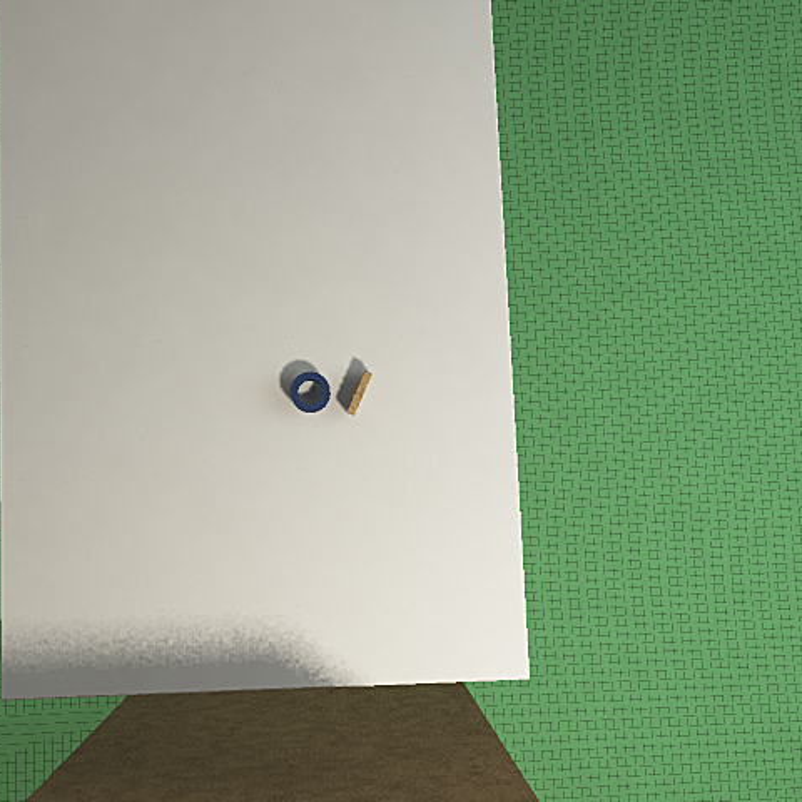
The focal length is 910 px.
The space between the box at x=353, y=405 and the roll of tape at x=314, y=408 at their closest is 2.6 centimeters.
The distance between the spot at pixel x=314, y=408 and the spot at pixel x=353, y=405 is 4.7 centimeters.
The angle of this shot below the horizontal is 83°.
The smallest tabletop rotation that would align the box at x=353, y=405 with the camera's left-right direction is 67°.
